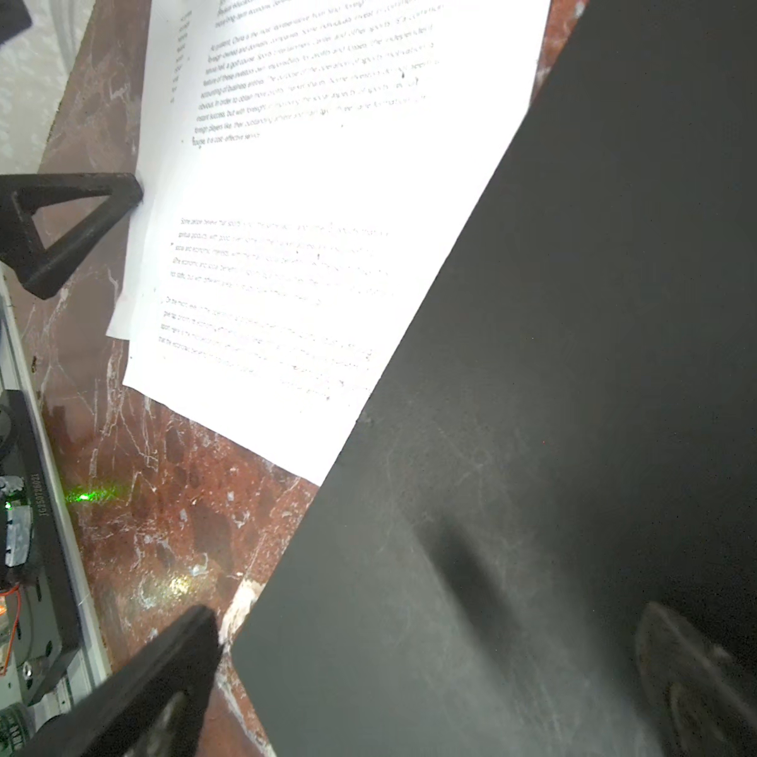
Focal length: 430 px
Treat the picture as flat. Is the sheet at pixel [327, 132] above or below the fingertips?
Above.
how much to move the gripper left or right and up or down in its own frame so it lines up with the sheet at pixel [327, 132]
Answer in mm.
Left by 35 millimetres / up by 94 millimetres.
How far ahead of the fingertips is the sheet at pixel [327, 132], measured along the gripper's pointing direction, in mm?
127 millimetres.
